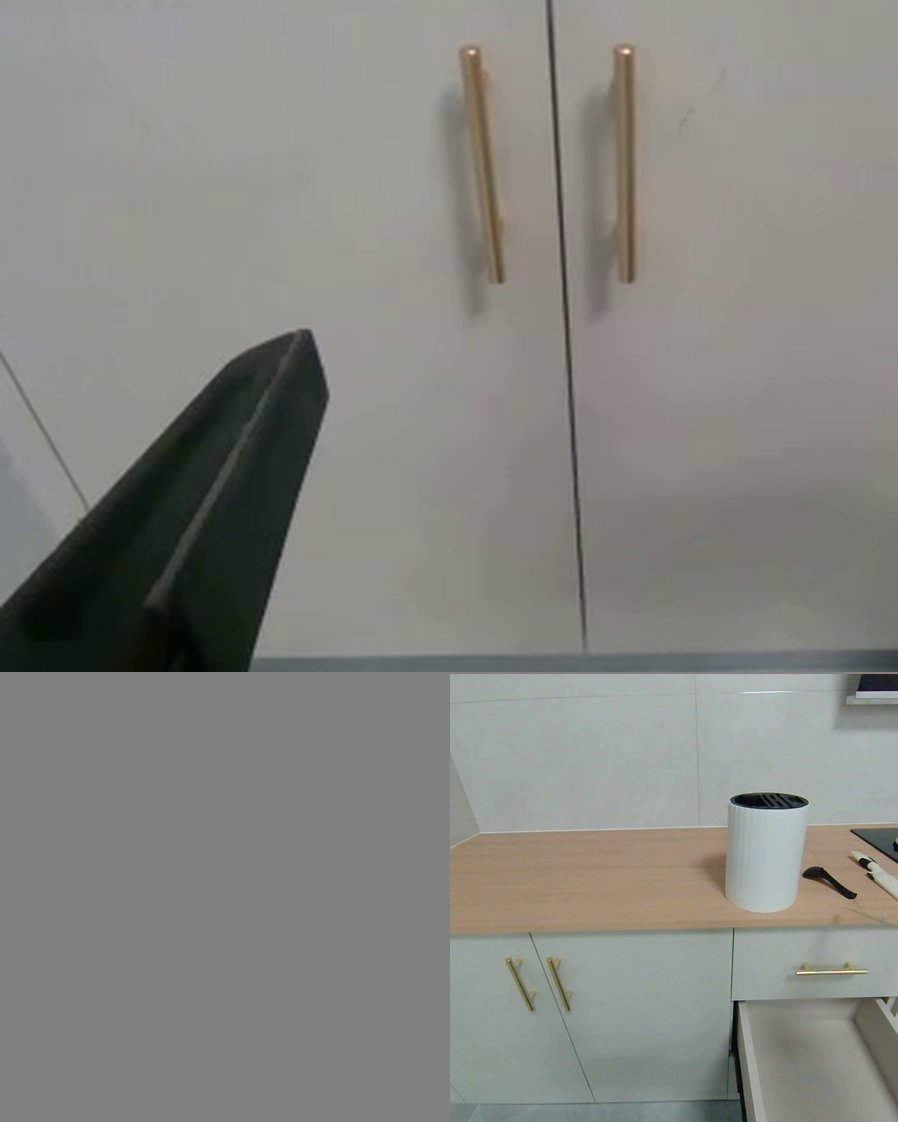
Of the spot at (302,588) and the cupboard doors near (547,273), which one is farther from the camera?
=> spot at (302,588)
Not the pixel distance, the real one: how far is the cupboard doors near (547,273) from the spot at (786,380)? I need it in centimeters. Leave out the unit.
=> 19.0
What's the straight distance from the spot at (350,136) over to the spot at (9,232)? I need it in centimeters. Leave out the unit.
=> 22.4
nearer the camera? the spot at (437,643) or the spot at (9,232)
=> spot at (9,232)
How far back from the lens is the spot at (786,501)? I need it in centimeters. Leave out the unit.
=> 68.8
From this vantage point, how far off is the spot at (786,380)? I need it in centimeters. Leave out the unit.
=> 61.2
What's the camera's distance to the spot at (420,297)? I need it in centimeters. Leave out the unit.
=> 59.7
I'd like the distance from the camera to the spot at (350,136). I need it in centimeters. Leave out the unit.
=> 53.4
